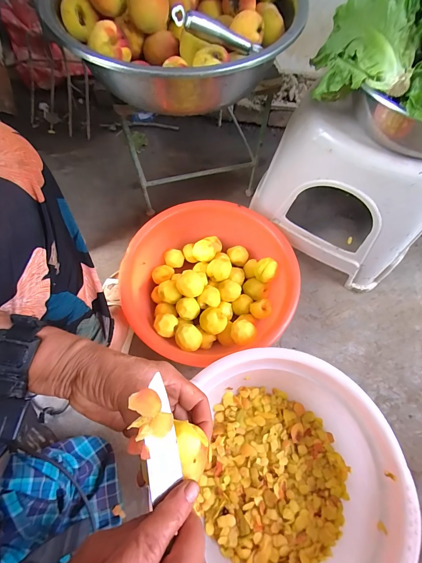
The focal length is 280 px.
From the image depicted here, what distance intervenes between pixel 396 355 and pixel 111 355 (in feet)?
2.061

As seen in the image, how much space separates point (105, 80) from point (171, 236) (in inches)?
12.88

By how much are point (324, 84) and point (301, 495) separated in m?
0.663

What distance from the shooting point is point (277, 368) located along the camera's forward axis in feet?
1.641

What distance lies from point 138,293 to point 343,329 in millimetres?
465

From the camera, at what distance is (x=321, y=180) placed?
0.504 meters

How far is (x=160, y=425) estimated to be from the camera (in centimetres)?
20.9

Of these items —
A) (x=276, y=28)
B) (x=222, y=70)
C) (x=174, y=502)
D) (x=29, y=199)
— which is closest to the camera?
(x=174, y=502)

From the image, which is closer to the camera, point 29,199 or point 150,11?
point 29,199

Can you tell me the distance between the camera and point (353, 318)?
653 millimetres

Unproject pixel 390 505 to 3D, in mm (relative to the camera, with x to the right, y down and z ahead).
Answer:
(263, 327, 411)

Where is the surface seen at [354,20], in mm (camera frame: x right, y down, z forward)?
(198, -358, 386)

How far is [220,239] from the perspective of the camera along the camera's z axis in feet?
2.269

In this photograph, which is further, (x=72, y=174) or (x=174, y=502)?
(x=72, y=174)

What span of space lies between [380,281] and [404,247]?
0.139 meters

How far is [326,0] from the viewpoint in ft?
2.454

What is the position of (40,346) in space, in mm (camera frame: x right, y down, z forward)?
(-149, 57, 246)

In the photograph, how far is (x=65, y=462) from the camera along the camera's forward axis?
0.435 metres

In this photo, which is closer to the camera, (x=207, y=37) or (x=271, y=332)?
(x=207, y=37)

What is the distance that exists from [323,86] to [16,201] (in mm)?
428

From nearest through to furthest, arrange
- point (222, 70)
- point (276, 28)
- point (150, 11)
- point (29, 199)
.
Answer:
point (29, 199) → point (222, 70) → point (150, 11) → point (276, 28)

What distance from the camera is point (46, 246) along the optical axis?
1.016 ft

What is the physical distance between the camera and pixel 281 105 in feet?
2.769
